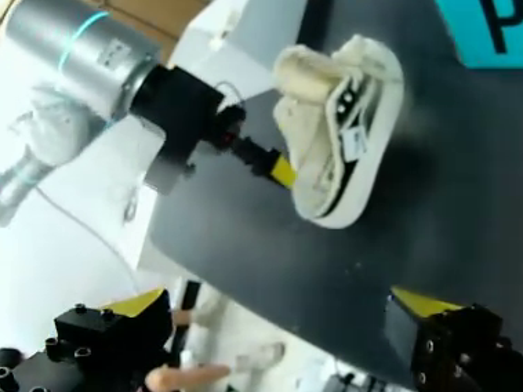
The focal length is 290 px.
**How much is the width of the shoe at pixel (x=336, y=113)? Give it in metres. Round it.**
I'd say 0.13 m.

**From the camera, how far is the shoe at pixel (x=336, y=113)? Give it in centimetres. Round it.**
Around 28 cm.

